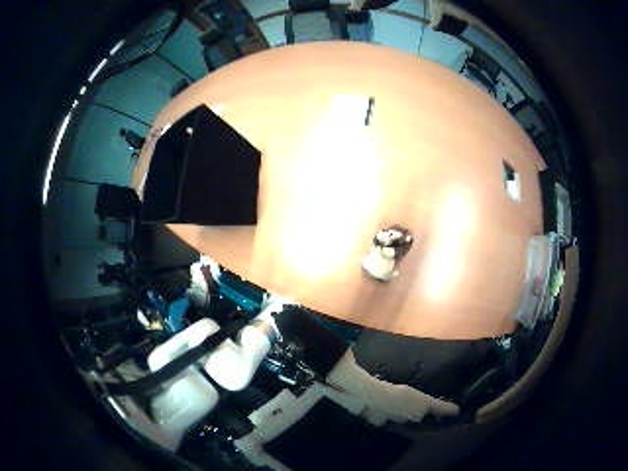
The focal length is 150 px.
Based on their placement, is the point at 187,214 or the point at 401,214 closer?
the point at 187,214

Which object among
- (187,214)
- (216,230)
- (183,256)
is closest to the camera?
(187,214)

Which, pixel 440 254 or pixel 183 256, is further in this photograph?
pixel 183 256

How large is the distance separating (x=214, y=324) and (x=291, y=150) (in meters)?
0.572

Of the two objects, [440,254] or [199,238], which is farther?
[199,238]

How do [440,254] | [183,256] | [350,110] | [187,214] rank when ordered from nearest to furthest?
[187,214] < [440,254] < [350,110] < [183,256]

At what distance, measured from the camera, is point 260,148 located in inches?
19.77

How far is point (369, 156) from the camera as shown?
409mm

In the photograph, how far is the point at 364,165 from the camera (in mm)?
413

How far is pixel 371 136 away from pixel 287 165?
30.1 cm

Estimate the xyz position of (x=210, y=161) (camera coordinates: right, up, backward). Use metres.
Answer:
(-0.234, 0.161, -0.280)

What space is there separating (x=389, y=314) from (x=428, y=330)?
0.565ft

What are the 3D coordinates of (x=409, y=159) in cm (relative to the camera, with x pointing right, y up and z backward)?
(30.8, 22.4, -37.9)

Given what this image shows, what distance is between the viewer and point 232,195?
36.7cm

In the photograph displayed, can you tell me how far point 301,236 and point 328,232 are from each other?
8.6 centimetres

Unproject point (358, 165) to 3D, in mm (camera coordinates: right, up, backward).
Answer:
(144, 201, -418)

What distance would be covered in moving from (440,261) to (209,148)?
695 millimetres

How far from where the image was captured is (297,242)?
1.495 ft

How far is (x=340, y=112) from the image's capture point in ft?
1.424

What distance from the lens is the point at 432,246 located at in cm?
35.6

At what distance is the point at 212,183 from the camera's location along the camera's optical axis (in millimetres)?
295

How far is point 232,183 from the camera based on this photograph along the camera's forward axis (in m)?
0.363

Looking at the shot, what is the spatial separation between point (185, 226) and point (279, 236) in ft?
1.797
